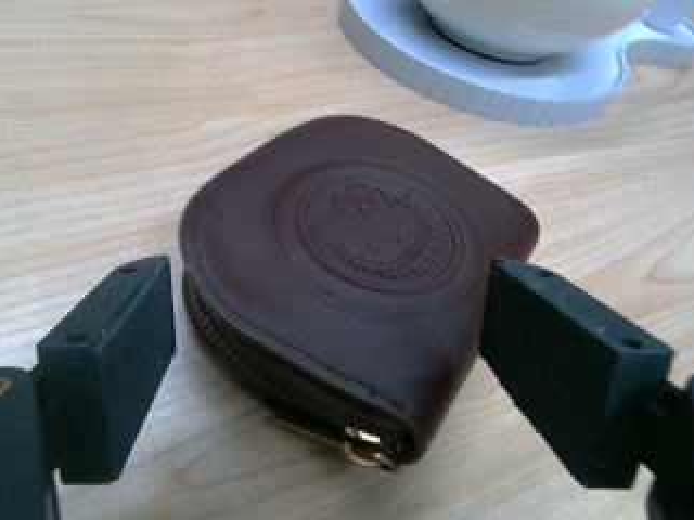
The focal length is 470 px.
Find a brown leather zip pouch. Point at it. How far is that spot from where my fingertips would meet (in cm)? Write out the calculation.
Where the fingertips would meet: pixel (324, 291), depth ≈ 11.4 cm
Brown leather zip pouch: pixel (345, 232), depth ≈ 13.2 cm
Forward = object depth - fingertip depth = 13.2 - 11.4 = 1.8 cm
Right of the fingertips ≈ 0.8 cm
Down from the fingertips ≈ -1.5 cm
Distance = √(forward² + right² + down²) = √(1.8² + 0.8² + (-1.5)²) = 2.5 cm
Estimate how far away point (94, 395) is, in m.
0.07
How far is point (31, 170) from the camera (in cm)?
16.7
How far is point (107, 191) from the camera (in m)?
0.17
